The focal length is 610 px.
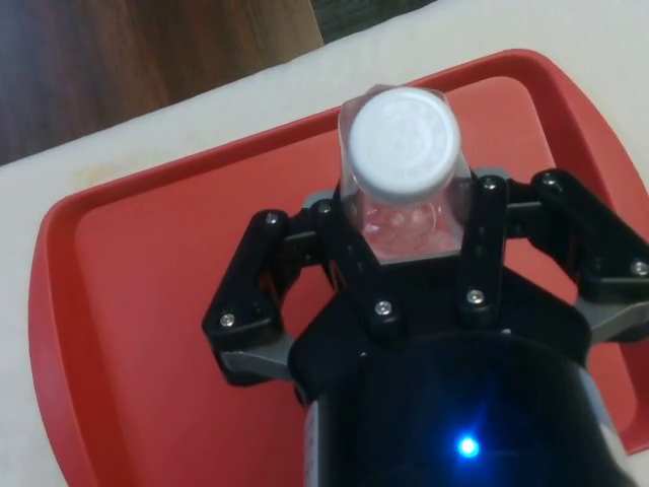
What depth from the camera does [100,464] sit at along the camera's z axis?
0.393 metres

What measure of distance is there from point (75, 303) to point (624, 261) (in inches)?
14.00

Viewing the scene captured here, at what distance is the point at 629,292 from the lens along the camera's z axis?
0.486 feet

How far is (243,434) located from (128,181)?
0.185 m

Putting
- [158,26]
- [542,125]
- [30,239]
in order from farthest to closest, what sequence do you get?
1. [158,26]
2. [30,239]
3. [542,125]

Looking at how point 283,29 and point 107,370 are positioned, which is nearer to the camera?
point 107,370

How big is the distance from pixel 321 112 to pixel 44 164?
19.9cm

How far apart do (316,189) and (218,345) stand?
26.2 cm

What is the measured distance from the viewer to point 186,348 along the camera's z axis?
1.351ft

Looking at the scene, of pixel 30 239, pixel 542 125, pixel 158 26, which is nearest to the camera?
pixel 542 125

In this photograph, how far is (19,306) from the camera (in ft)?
1.402

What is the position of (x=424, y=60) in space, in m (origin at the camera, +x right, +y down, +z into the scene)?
(0.065, -0.129, 0.412)

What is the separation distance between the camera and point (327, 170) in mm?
411

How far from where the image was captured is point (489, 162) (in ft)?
1.311

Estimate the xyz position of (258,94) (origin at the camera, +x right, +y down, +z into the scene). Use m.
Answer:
(-0.047, -0.109, 0.422)

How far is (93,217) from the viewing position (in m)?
0.425

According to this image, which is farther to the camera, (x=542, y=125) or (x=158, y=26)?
(x=158, y=26)

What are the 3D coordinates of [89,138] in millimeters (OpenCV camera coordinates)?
(-165, -81, 434)

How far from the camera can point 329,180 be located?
16.15 inches

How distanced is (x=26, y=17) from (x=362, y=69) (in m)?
0.265

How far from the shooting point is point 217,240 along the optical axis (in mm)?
415

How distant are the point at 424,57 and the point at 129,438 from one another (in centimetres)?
31.9

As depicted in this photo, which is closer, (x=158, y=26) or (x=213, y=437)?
(x=213, y=437)
